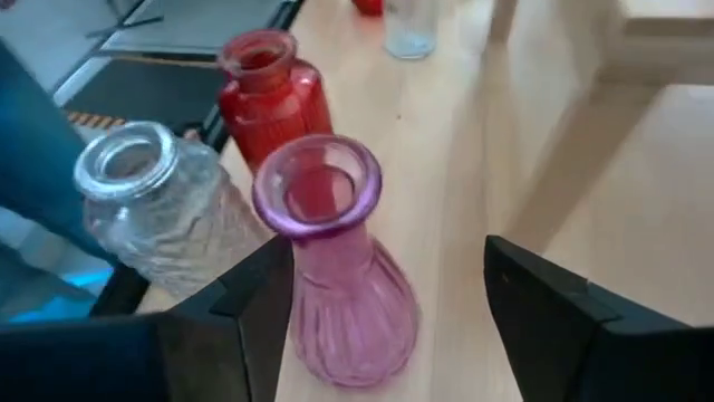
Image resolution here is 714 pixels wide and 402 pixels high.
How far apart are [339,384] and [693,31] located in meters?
0.196

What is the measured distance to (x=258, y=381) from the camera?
0.237 feet

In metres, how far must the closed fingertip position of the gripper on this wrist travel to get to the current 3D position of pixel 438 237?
0.146

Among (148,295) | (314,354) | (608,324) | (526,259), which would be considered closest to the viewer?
(608,324)

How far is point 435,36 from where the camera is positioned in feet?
1.192

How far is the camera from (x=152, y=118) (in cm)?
165.5

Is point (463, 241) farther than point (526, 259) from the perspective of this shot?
Yes

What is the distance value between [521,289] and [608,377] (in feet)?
0.083

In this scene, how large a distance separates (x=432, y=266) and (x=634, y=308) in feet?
0.566

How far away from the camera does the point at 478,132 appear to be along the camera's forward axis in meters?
0.300

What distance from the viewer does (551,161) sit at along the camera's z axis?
133mm

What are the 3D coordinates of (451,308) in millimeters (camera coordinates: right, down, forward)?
(58, 66, 218)

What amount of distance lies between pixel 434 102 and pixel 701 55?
23.9cm

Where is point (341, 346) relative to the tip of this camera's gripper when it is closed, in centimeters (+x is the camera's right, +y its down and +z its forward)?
(-1.6, 4.8, 5.4)

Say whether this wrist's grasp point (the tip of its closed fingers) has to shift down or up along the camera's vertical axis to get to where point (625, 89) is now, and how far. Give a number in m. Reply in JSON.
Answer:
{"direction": "up", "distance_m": 0.050}

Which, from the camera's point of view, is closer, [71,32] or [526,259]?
[526,259]

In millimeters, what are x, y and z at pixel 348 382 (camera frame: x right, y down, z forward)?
(-3, 94, 183)

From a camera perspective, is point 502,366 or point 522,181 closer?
point 502,366

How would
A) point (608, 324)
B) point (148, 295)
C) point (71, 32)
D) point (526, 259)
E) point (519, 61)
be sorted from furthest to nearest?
point (71, 32) → point (519, 61) → point (148, 295) → point (526, 259) → point (608, 324)

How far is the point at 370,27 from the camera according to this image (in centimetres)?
41.0

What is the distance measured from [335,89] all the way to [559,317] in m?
0.313

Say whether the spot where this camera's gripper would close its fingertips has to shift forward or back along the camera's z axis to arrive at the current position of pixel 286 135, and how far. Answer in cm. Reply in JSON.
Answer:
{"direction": "forward", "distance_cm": 6.3}

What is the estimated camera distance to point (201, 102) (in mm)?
1694

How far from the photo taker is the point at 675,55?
9.5 centimetres

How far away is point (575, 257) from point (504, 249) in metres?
0.172

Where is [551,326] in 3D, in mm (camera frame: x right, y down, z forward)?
(41, 26, 74)

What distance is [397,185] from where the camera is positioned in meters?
0.275
